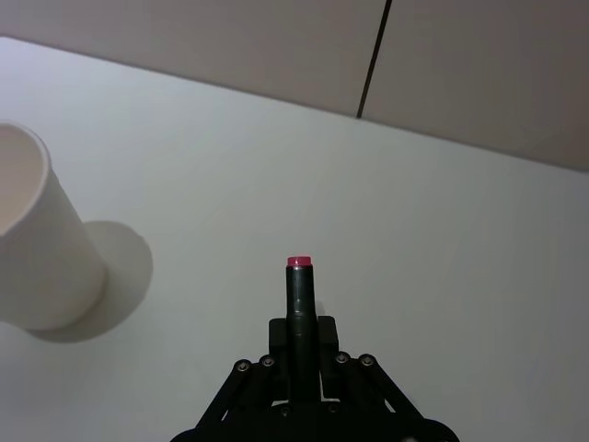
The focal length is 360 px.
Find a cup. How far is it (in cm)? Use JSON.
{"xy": [37, 259], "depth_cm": 18.7}
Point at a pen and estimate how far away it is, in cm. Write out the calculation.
Pixel: (301, 295)
Edges: (287, 330), (316, 328)
Size in pixels = √((316 - 287)² + (330 - 328)²) = 29 px
True size ≈ 1.3 cm
Distance = focal length · true size / size in pixels = 360 · 1.3 / 29 = 16.1 cm
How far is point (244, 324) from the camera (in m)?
0.257
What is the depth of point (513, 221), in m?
0.315
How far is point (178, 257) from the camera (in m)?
0.281
